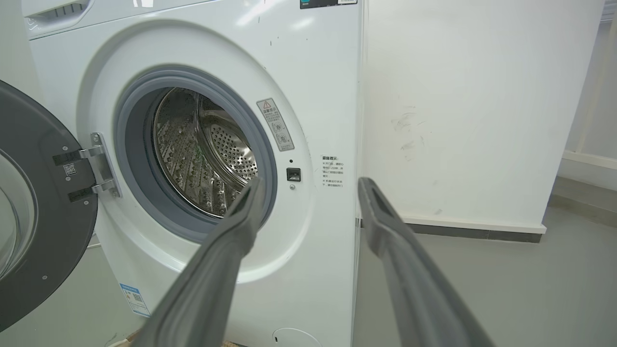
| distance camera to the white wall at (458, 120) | 816 millimeters |
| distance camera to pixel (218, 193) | 773 millimeters |
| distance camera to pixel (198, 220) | 537 millimeters |
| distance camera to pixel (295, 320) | 483 millimeters |
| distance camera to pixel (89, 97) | 431 millimeters |
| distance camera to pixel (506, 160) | 811 millimeters |
